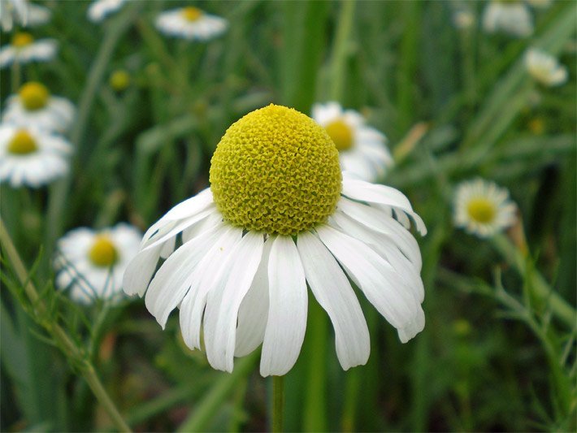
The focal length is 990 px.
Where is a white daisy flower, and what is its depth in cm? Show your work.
Pixel: (279, 248)
Edge pixels: (128, 266), (423, 231)
Size in pixels = √((423 - 128)² + (266 - 231)²) = 297 px
Actual size ≈ 2.0 cm
Depth = focal length · actual size / size in pixels = 990 · 2.0 / 297 = 6.7 cm
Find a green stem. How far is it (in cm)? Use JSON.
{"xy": [278, 403], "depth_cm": 6.4}
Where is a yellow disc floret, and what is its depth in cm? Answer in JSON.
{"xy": [275, 172], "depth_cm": 6.7}
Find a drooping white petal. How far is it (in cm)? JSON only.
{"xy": [284, 309], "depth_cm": 6.2}
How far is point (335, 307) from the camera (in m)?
0.063
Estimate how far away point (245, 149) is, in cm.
6.7
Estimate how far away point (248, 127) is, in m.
0.068
